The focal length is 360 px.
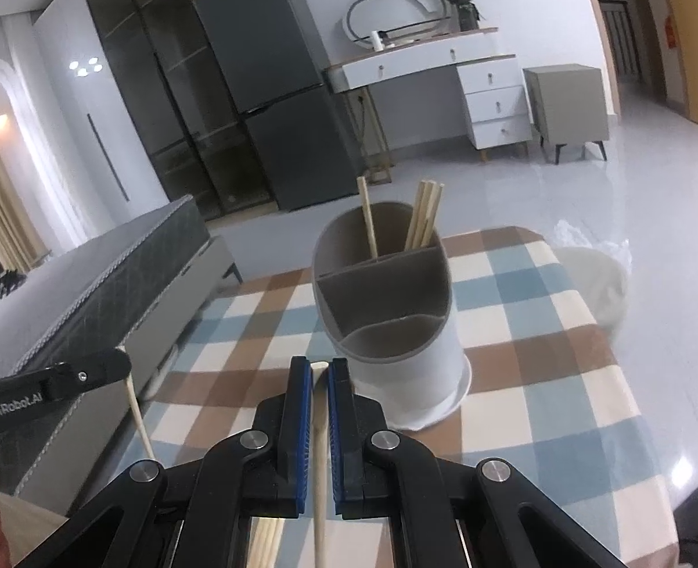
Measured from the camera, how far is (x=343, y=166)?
73.82 inches

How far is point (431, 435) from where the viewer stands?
0.300 m

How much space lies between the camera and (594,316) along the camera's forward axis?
52.9 centimetres

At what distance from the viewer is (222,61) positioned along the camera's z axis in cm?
155.2

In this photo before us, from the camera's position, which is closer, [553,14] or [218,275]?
[218,275]

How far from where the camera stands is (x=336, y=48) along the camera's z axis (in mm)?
1899

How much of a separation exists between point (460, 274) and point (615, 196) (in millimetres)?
1203

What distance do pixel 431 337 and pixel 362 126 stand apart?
2.148 m

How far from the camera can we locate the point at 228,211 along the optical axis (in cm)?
222.4

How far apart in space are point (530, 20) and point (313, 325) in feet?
7.446

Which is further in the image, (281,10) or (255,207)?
(255,207)

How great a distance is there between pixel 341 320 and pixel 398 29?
2132 mm

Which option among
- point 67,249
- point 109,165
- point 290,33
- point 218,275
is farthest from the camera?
point 67,249

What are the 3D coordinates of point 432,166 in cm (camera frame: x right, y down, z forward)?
(49.7, -68.2, 198.7)

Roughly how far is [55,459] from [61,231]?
2.644 metres

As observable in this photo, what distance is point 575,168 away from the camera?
4.788 ft

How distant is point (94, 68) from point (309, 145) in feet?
5.656

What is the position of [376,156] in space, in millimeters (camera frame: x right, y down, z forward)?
(183, -819, 2205)

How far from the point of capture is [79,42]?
1557 mm

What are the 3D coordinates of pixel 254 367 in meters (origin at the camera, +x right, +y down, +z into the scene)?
(-0.124, 0.112, 0.454)

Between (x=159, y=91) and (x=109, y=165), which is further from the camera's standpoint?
(x=109, y=165)

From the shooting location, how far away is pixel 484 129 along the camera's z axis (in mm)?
1678

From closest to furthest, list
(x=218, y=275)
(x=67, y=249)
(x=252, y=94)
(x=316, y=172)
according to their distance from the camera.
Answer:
(x=218, y=275) → (x=252, y=94) → (x=316, y=172) → (x=67, y=249)
